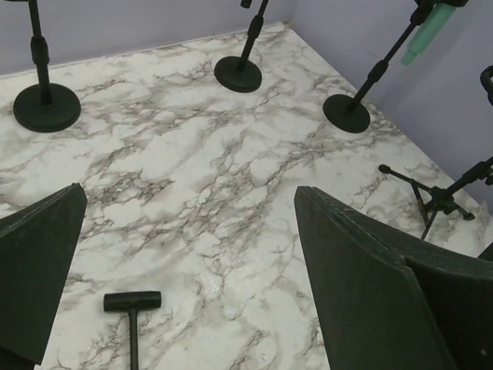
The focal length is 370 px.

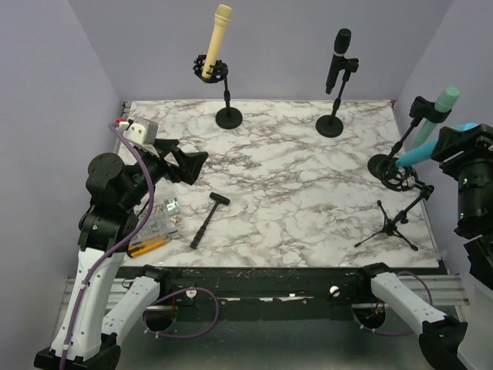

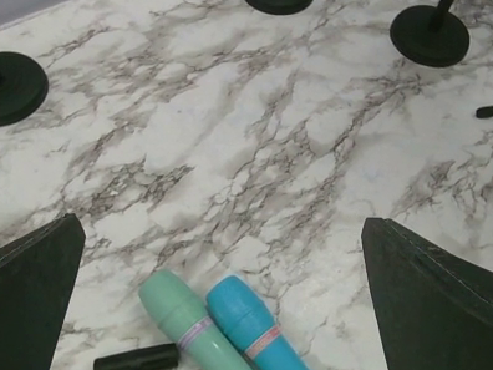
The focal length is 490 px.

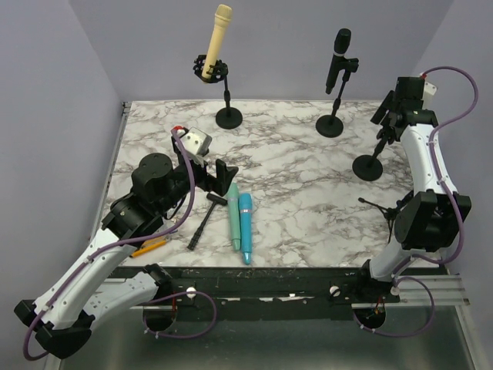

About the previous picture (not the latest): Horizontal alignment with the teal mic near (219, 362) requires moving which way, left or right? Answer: Left.
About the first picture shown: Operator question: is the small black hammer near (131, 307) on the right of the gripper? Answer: No.
